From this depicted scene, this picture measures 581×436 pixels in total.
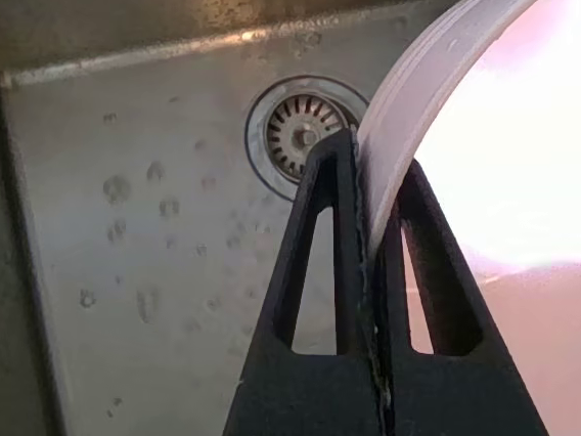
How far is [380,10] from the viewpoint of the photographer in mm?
558

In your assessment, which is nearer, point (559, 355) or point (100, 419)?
point (559, 355)

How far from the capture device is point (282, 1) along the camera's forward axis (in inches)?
20.11

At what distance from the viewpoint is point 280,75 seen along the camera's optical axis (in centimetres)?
53.6

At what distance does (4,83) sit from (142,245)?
16.1 cm

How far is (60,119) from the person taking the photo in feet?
1.647

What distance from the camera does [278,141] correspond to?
523mm

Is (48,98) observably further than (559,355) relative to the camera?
Yes

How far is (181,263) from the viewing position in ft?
1.634

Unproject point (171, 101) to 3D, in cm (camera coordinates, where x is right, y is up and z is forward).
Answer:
(-9.3, 9.1, 51.8)

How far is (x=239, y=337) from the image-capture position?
1.619ft

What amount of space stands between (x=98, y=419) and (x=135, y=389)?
0.101ft

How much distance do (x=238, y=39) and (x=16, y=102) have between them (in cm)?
17.8

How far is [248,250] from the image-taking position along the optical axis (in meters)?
0.509

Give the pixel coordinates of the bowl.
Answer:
(555, 217)

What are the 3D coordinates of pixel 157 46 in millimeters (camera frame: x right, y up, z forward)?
(-105, 135, 518)

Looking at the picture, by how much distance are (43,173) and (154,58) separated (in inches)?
4.88

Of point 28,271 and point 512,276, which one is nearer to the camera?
point 512,276
